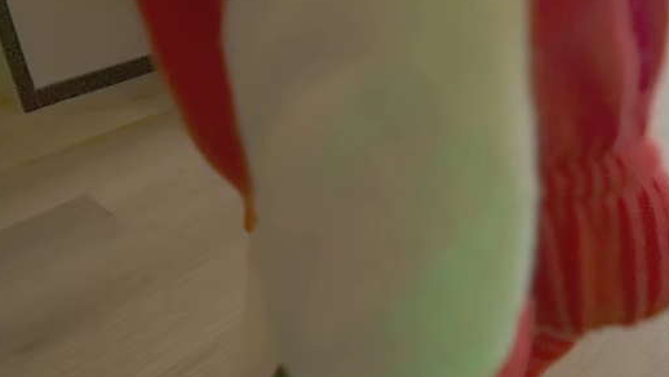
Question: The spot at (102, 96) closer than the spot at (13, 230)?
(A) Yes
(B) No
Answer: (B) No

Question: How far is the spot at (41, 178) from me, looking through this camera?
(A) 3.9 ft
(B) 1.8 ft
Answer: (A) 3.9 ft

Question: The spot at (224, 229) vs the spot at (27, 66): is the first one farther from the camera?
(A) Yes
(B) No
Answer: (B) No

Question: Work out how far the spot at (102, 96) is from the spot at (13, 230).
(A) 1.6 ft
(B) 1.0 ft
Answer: (A) 1.6 ft

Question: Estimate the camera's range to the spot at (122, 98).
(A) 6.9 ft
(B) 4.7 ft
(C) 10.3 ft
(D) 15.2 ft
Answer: (B) 4.7 ft

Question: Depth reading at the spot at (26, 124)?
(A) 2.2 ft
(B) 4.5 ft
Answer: (B) 4.5 ft

